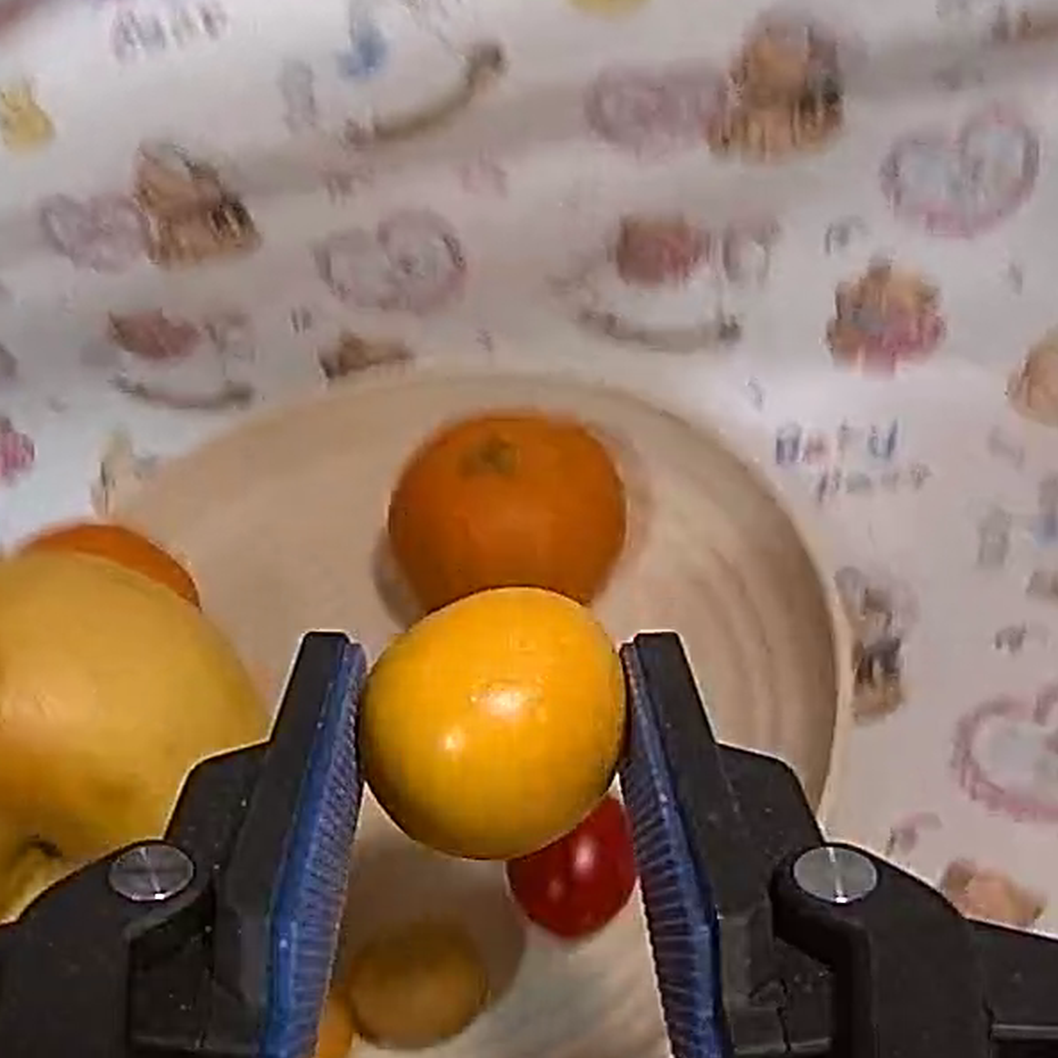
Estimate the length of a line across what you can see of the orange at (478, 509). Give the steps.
True size ≈ 4.9 cm
Opposite edges: (390, 514), (625, 503)
Apparent size = √((625 − 390)² + (514 − 503)²) = 235 px
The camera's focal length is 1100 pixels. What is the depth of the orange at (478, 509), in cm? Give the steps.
Depth = focal length × true size / apparent size = 1100 × 4.9 / 235 = 22.9 cm
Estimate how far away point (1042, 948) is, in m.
0.072
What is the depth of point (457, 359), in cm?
27.8
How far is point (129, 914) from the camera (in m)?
0.074
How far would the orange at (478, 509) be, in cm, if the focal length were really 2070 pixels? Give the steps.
Depth = focal length × true size / apparent size = 2070 × 4.9 / 235 = 43.2 cm
